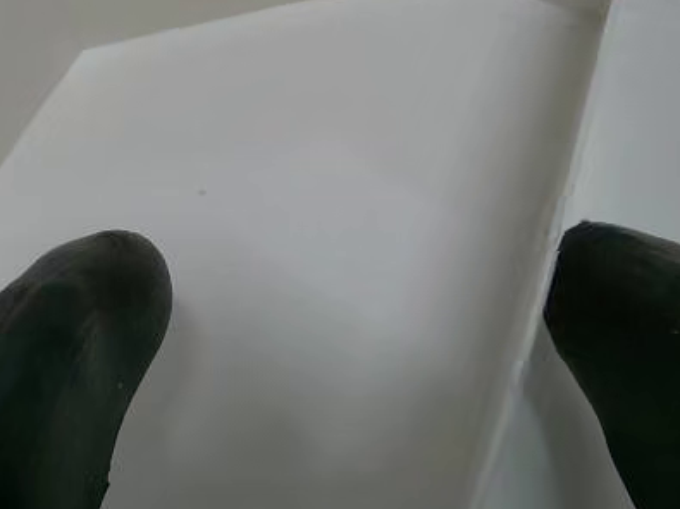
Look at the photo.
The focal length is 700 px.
Tell which is farther away: the spot at pixel (436, 207) or the rim wall @ (548, 274). Return JSON.

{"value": "spot at pixel (436, 207)"}

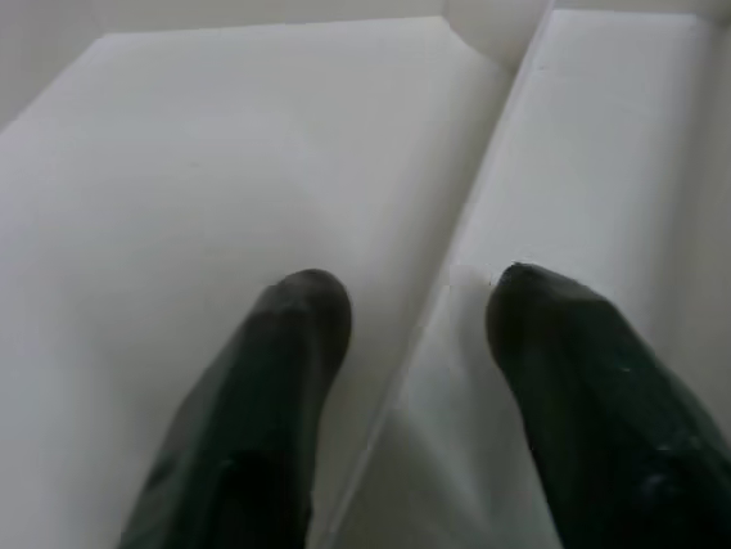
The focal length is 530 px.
Tell which is farther away: the spot at pixel (315, 161) or the spot at pixel (568, 184). Return JSON.

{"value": "spot at pixel (315, 161)"}

